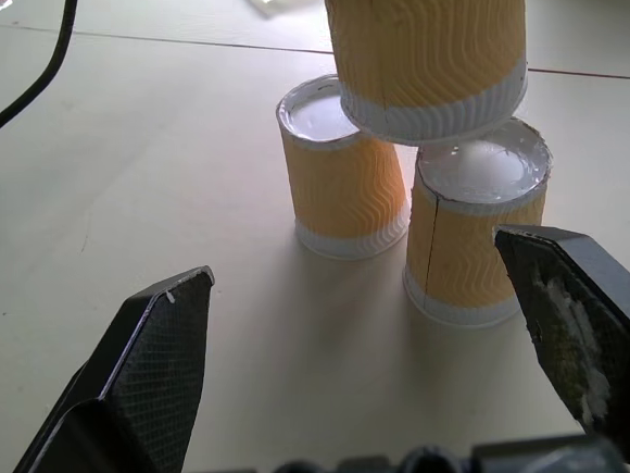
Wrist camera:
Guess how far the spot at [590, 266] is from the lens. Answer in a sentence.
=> Measured from the camera, the spot at [590, 266] is 7.0 cm away.
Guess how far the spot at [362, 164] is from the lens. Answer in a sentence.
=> Measured from the camera, the spot at [362, 164] is 20.3 cm away.
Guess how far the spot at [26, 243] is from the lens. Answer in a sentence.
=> Measured from the camera, the spot at [26, 243] is 29.2 cm away.
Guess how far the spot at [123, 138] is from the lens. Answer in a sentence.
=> Measured from the camera, the spot at [123, 138] is 35.2 cm away.
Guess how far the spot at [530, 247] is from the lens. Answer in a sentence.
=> Measured from the camera, the spot at [530, 247] is 8.4 cm away.
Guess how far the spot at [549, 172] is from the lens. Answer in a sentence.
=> Measured from the camera, the spot at [549, 172] is 16.0 cm away.
